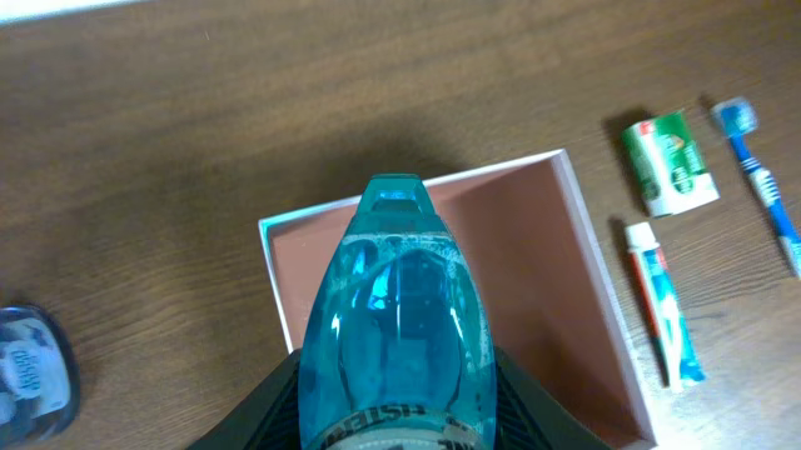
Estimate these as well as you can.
- If this image were a map with north pointing up, which of the toothpaste tube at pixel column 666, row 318 or the green packet at pixel column 673, row 176 would lie further north?
- The green packet
- Would a line sliding down from the top of the photo reach the toothpaste tube before the green packet at pixel column 673, row 176?
- No
